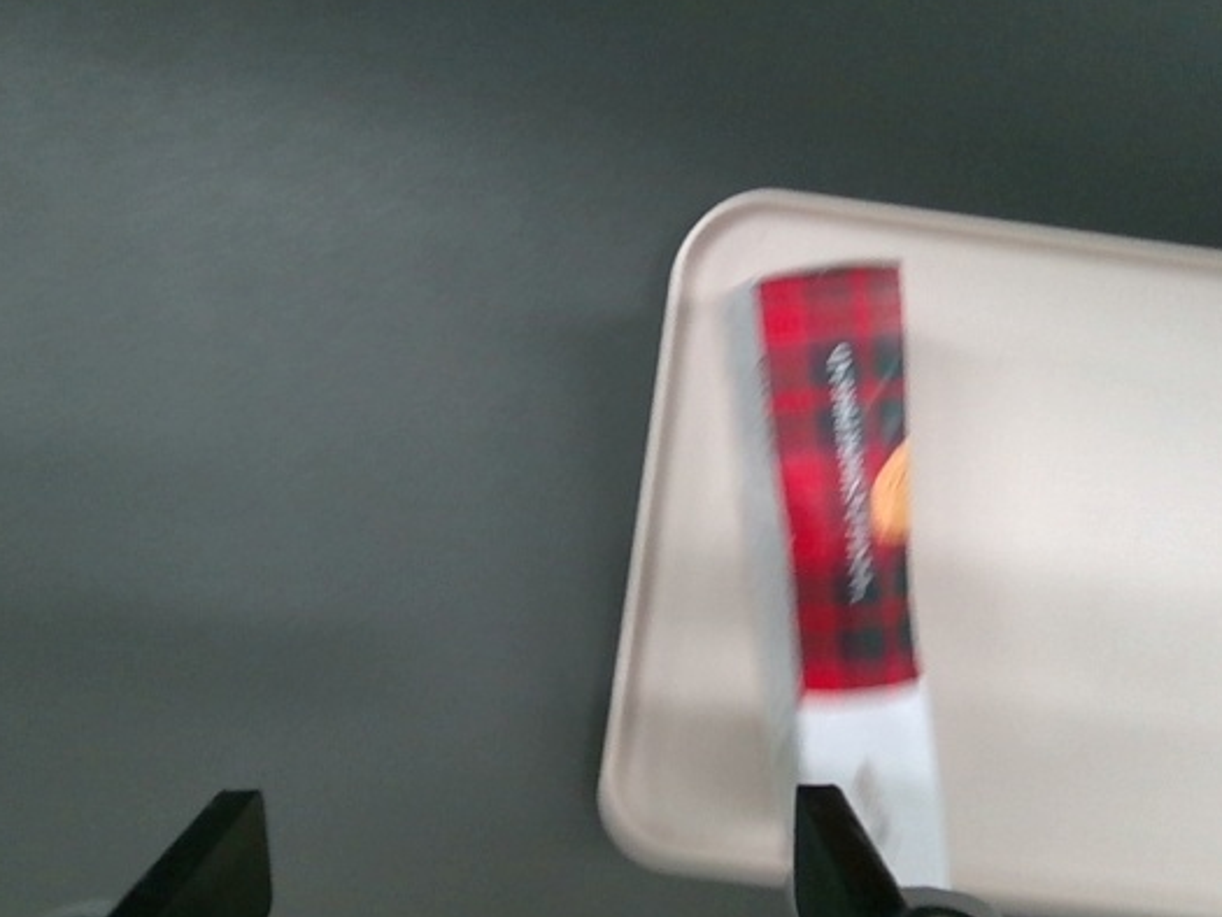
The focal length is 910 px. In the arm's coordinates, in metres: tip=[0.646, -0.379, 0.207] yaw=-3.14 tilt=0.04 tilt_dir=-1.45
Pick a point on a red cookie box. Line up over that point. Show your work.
Red cookie box: pixel (843, 541)
Going straight down, the gripper lands at: (560, 573)
Offset right in the image ≈ 0.098 m
Offset up in the image ≈ 0.022 m
Image right, in the arm's axes = (cos(yaw), sin(yaw)) = (cos(-3.14), sin(-3.14)) = (-1.000, -0.002)
Image up, in the arm's axes = (-sin(yaw), cos(yaw)) = (0.002, -1.000)
Move = offset right · image right + offset up · image up = 0.098 · (-1.000, -0.002) + 0.022 · (0.002, -1.000) = (-0.098, -0.022) m
Goal = tip + move = (0.646, -0.379) + (-0.098, -0.022) = (0.548, -0.401) m
Distance to move = √((-0.098)² + (-0.022)²) = 0.100 m
Lined up before the move (within 0.02 m)? 0.100 ≥ 0.02, so no
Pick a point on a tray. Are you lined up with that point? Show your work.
Tray: pixel (643, 704)
Going straight down, the gripper lands at: (560, 573)
Offset right in the image ≈ 0.034 m
Offset up in the image ≈ -0.054 m
Image right, in the arm's axes = (cos(yaw), sin(yaw)) = (cos(-3.14), sin(-3.14)) = (-1.000, -0.002)
Image up, in the arm's axes = (-sin(yaw), cos(yaw)) = (0.002, -1.000)
Move = offset right · image right + offset up · image up = 0.034 · (-1.000, -0.002) + (-0.054) · (0.002, -1.000) = (-0.034, 0.054) m
Goal = tip + move = (0.646, -0.379) + (-0.034, 0.054) = (0.612, -0.325) m
Distance to move = √((-0.034)² + 0.054²) = 0.064 m
Lined up (within 0.02 m)? 0.064 ≥ 0.02, so no
